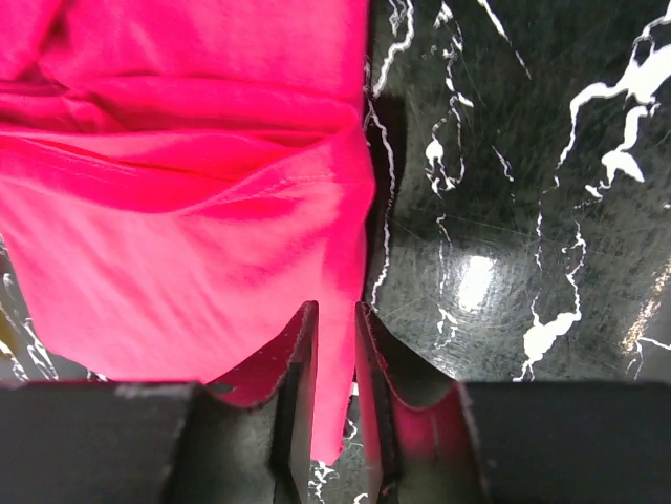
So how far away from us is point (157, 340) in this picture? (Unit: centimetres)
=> That's 22.6 cm.
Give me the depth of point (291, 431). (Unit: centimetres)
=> Depth: 6.3 cm.
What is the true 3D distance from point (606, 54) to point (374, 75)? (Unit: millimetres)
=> Estimated: 68 mm.
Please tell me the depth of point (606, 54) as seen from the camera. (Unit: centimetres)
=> Somewhere near 11.4 cm.
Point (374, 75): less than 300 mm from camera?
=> Yes.
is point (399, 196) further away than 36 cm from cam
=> No.
